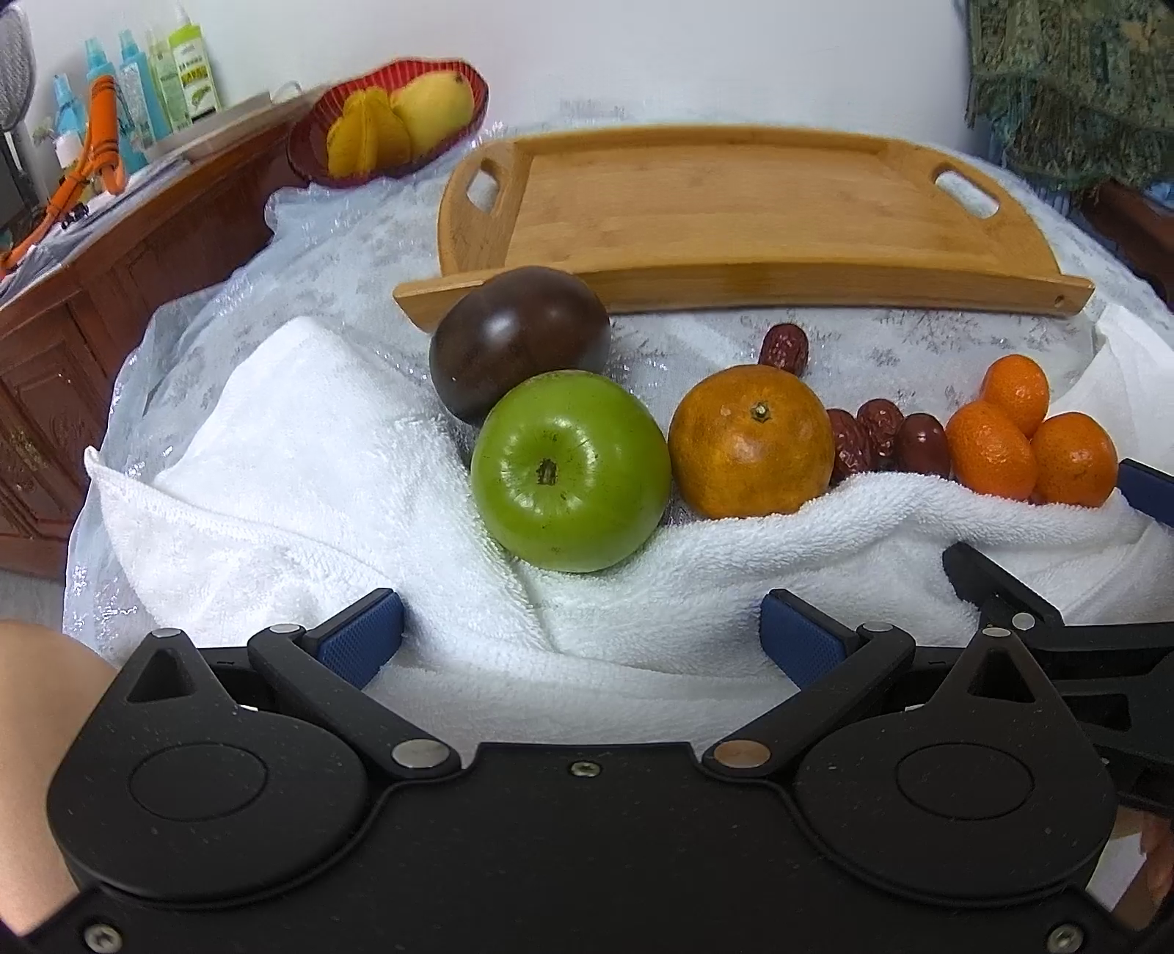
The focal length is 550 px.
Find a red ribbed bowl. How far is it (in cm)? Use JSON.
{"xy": [307, 137], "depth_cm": 46.6}
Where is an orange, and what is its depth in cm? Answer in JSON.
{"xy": [752, 445], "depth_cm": 15.0}
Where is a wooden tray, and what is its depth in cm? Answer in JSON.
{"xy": [662, 216], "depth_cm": 29.8}
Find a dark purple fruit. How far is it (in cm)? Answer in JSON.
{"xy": [532, 319], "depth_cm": 17.0}
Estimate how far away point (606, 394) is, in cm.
14.8
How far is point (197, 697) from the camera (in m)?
0.061
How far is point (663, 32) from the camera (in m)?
0.561
